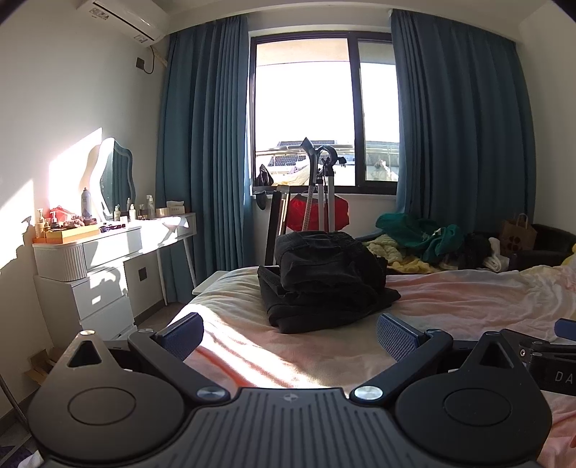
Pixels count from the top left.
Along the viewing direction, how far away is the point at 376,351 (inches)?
18.1 in.
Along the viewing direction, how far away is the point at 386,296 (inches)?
24.9 in.
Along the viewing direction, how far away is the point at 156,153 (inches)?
75.3 in.
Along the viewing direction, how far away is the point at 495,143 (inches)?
61.1 in.
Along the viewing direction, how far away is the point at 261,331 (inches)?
20.8 in.
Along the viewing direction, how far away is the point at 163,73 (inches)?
69.9 in.
